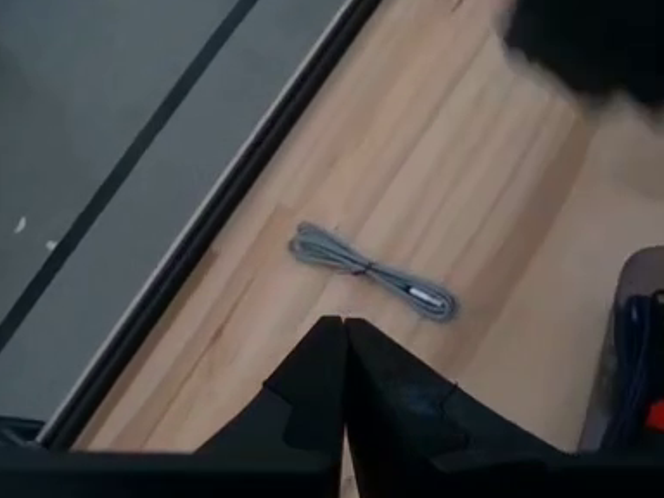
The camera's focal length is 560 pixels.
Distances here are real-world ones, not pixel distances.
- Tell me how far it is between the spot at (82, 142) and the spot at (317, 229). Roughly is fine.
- ~162 centimetres
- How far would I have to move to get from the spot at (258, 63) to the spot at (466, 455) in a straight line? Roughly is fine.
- ~184 centimetres
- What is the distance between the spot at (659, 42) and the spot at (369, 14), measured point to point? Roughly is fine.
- ~52 centimetres
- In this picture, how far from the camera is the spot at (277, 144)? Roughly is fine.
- ~59 centimetres
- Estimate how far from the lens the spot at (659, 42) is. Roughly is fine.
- ~15 centimetres
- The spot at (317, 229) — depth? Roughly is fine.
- ~53 centimetres
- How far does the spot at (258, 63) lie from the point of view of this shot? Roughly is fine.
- ~177 centimetres
